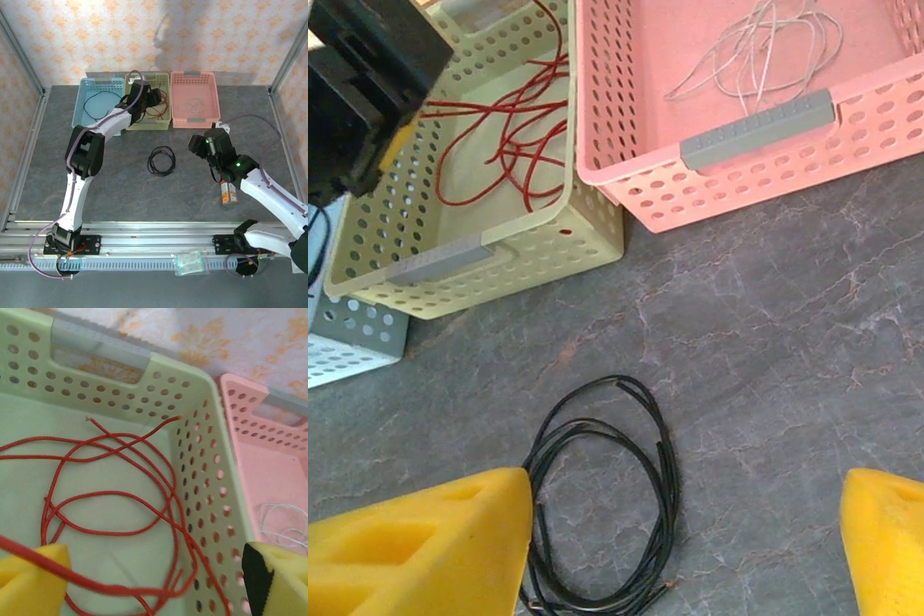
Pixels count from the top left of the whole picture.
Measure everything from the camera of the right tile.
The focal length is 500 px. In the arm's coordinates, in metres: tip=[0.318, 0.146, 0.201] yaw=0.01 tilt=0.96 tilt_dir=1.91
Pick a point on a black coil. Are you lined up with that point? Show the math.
Black coil: pixel (610, 502)
Going straight down, the gripper lands at: (846, 519)
Gap right in the image ≈ -0.134 m
Gap up in the image ≈ 0.012 m
Image right, in the arm's axes = (cos(yaw), sin(yaw)) = (cos(0.01), sin(0.01)) = (1.000, 0.010)
Image up, in the arm's axes = (-sin(yaw), cos(yaw)) = (-0.010, 1.000)
Move = gap right × image right + gap up × image up = -0.134 × (1.000, 0.010) + 0.012 × (-0.010, 1.000) = (-0.134, 0.011) m
New position = tip + move = (0.318, 0.146) + (-0.134, 0.011) = (0.184, 0.157) m
Length of the move = √((-0.134)² + 0.011²) = 0.134 m
Lined up (within 0.02 m)? 0.134 ≥ 0.02, so no
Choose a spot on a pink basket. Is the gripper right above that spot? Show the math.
Pink basket: pixel (783, 167)
Going straight down, the gripper lands at: (846, 519)
Gap right in the image ≈ -0.004 m
Gap up in the image ≈ 0.190 m
Image right, in the arm's axes = (cos(yaw), sin(yaw)) = (cos(0.01), sin(0.01)) = (1.000, 0.010)
Image up, in the arm's axes = (-sin(yaw), cos(yaw)) = (-0.010, 1.000)
Move = gap right × image right + gap up × image up = -0.004 × (1.000, 0.010) + 0.190 × (-0.010, 1.000) = (-0.006, 0.190) m
New position = tip + move = (0.318, 0.146) + (-0.006, 0.190) = (0.312, 0.336) m
Length of the move = √((-0.006)² + 0.190²) = 0.190 m
Lined up (within 0.02 m)? 0.190 ≥ 0.02, so no
